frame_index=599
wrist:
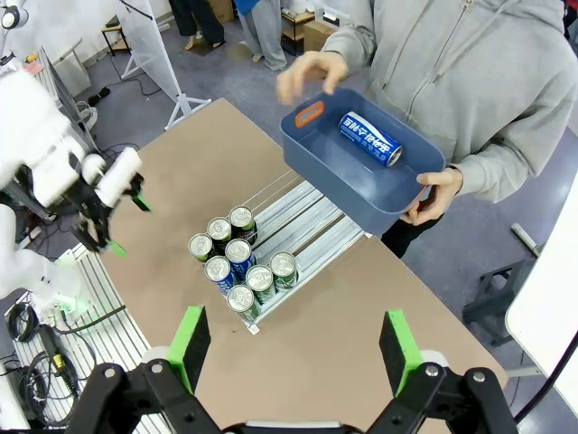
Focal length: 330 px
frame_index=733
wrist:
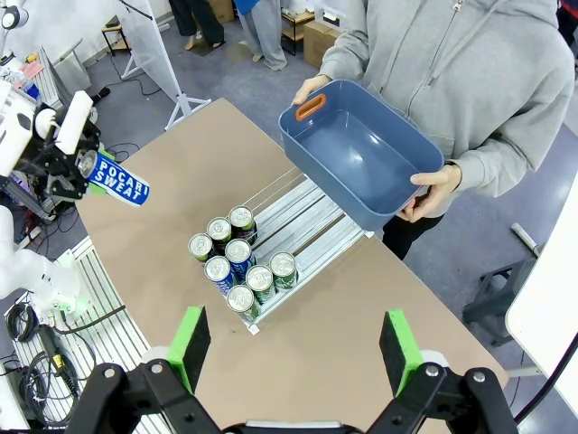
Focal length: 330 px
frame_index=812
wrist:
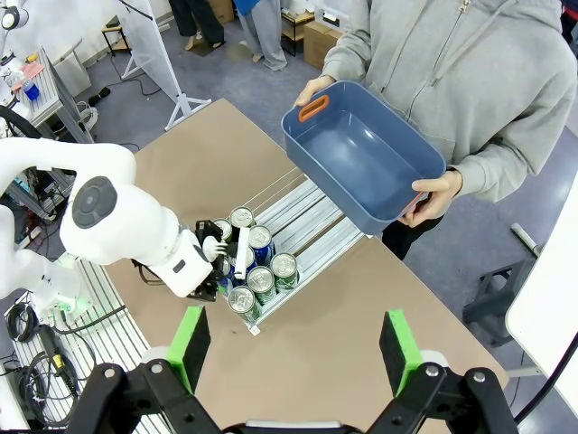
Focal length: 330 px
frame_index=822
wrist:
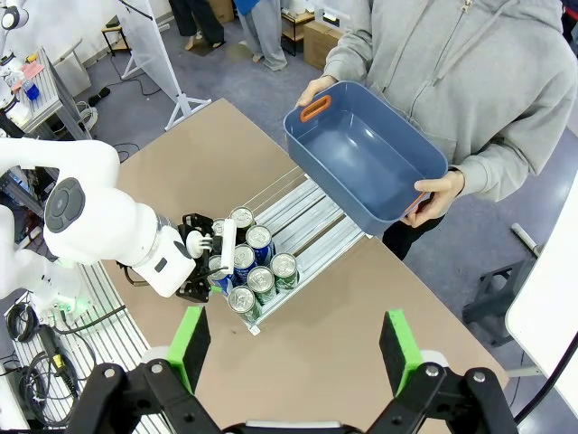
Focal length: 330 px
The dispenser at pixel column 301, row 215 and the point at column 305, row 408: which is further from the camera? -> The dispenser at pixel column 301, row 215
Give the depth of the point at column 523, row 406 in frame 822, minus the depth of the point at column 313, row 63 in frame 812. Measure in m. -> -1.01 m
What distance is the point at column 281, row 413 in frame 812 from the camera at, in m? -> About 0.62 m
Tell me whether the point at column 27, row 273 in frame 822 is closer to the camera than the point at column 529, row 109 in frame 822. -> No
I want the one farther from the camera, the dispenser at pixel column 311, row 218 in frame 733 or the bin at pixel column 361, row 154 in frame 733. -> The dispenser
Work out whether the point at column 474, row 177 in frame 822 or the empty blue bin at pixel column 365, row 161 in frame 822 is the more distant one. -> The empty blue bin at pixel column 365, row 161 in frame 822
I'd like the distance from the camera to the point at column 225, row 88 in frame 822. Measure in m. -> About 2.26 m
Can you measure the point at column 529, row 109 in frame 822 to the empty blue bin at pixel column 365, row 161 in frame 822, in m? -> About 0.35 m
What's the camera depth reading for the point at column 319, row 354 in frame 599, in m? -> About 0.68 m
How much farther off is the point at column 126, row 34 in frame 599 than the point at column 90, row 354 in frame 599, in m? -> About 1.18 m
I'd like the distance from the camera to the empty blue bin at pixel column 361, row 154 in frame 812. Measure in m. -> About 0.66 m
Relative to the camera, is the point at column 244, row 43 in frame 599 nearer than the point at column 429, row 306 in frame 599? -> No
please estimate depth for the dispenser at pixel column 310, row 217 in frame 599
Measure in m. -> About 0.81 m
